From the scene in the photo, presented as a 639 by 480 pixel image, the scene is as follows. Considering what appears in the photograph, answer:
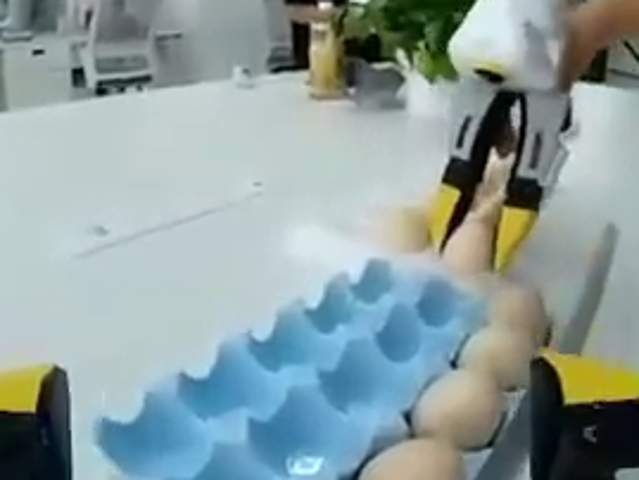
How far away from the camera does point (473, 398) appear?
212 millimetres

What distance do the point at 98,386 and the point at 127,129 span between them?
23.57 inches

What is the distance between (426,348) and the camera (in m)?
0.287

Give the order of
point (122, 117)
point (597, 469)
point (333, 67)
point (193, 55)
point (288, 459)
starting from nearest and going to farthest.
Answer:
point (597, 469) → point (288, 459) → point (122, 117) → point (333, 67) → point (193, 55)

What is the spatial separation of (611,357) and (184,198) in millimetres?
435

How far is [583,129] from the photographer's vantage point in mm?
935

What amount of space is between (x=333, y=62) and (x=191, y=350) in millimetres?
871

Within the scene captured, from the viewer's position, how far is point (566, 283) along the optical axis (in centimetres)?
38.7

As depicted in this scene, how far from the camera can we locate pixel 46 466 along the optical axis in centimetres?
7.9

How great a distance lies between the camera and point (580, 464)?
0.232ft

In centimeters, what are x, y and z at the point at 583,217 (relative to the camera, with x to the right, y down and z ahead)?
(30.0, -1.3, 51.8)

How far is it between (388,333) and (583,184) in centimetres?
47.4

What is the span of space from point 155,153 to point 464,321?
50.8cm

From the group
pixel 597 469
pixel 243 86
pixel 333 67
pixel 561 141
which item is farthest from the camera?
pixel 243 86

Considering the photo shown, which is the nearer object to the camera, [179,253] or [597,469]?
[597,469]

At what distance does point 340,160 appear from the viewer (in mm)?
679

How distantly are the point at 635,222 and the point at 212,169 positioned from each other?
524 millimetres

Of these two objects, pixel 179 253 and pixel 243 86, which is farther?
pixel 243 86

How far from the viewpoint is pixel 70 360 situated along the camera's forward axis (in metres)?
0.281

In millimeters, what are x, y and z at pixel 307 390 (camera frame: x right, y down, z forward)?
(-5, 73, 236)

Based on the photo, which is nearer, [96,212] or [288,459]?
[288,459]

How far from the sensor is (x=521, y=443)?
24.3cm

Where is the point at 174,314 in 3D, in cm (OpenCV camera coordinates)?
(-9.9, 5.5, 33.9)
